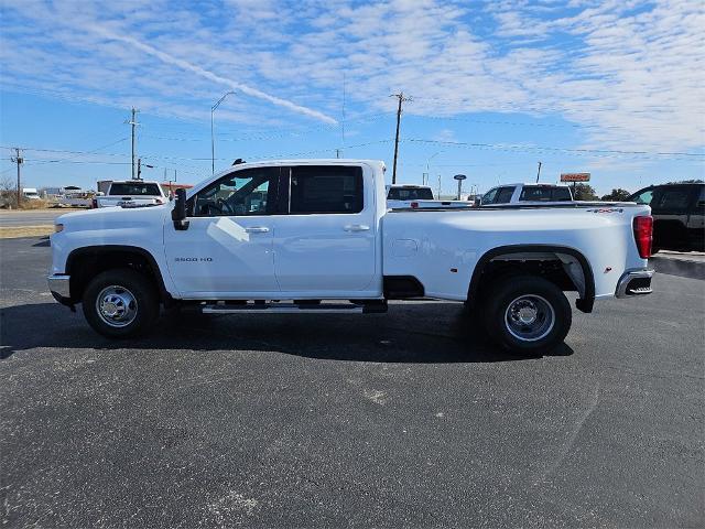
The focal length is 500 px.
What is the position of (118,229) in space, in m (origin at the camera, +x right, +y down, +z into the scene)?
(-2.61, -0.39, 5.59)

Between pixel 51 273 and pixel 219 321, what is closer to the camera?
pixel 51 273

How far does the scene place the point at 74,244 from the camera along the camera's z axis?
5.61 meters

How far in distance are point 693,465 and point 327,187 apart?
159 inches

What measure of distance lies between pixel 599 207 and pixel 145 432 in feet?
15.6

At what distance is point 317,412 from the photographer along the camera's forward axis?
3.87 m

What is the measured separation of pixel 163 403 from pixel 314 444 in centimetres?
140

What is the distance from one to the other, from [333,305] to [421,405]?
1.86 metres

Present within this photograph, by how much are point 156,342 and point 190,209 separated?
5.05ft

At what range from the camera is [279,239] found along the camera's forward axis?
5418mm

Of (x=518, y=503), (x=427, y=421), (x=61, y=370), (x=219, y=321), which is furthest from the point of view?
(x=219, y=321)

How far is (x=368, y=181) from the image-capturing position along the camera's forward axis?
5.55 meters

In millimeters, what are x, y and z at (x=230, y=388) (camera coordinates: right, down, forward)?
(-1049, 1068, 4328)

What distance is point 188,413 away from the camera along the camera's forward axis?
151 inches

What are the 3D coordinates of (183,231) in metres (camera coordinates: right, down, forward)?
(-1.86, -0.36, 5.52)

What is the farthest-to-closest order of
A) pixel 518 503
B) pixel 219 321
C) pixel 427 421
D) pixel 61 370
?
pixel 219 321 > pixel 61 370 > pixel 427 421 > pixel 518 503

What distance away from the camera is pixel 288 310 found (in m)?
5.48

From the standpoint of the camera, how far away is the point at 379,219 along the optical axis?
5418 millimetres

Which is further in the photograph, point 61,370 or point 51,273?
point 51,273

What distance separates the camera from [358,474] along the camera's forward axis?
3.04 m

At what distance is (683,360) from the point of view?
5.24 meters

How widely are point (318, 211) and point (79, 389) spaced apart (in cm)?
284

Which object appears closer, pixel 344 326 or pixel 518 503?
pixel 518 503
